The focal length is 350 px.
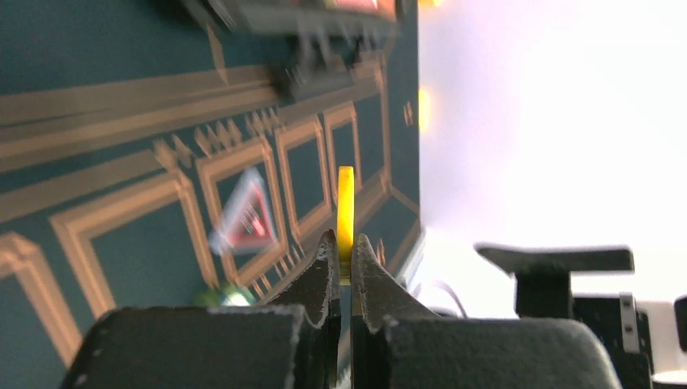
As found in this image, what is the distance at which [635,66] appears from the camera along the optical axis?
0.615m

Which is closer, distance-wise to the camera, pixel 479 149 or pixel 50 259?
pixel 50 259

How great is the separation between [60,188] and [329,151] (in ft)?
0.887

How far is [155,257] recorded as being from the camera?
0.723 ft

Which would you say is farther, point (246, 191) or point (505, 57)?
point (505, 57)

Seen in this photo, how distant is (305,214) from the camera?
14.73 inches

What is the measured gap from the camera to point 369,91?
1.629 ft

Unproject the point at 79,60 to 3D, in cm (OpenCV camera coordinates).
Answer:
(-13.4, -6.8, 17.2)

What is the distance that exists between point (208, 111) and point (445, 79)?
2.064ft

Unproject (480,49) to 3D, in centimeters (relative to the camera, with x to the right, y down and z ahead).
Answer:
(26.6, -30.3, 71.1)

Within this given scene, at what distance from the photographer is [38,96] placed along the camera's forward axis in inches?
6.26

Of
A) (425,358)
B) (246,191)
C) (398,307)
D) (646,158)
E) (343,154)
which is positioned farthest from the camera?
(646,158)

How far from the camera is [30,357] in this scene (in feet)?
0.544

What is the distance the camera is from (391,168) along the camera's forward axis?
2.026ft

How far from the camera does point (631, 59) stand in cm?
61.5

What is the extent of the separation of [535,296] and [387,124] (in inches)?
13.36

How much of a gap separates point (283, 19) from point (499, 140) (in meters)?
0.645
